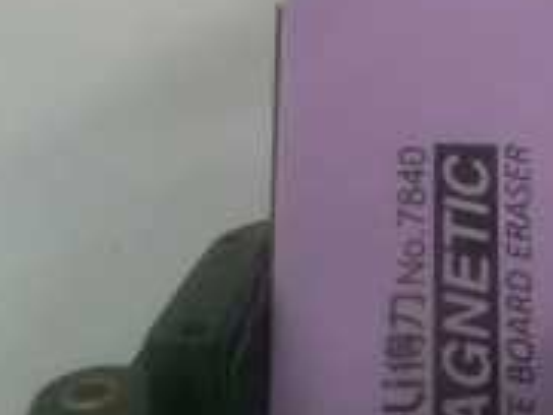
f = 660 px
Input: Give me the range from the camera to the purple eraser @ (456, 242).
(1) 14.6 cm (2) 46.9 cm (3) 26.2 cm (4) 8.2 cm
Output: 4
Input: Estimate the true distance between the purple eraser @ (456, 242) and point (371, 233).
Output: 1.1 cm.
Input: Which is at a greater distance from the camera, point (84, 166) or point (401, 331)?
(1) point (401, 331) (2) point (84, 166)
Output: 2
Input: Estimate the true distance between point (395, 407) and point (401, 331).
Output: 0.9 cm.
Input: Depth ordering question: point (206, 86) in front of point (481, 90) relative to the camera?
(1) No (2) Yes
Output: 1
Input: What is the depth value of point (530, 398)?
(1) 7.8 cm (2) 23.2 cm (3) 40.1 cm (4) 13.4 cm
Output: 1
Input: how far apart point (481, 90) and point (84, 166)
(1) 7.0 cm (2) 4.0 cm (3) 21.0 cm (4) 12.1 cm
Output: 4
Input: Q: distance between point (530, 398) and point (206, 86)?
(1) 13.5 cm (2) 8.3 cm (3) 35.1 cm (4) 21.7 cm
Output: 1
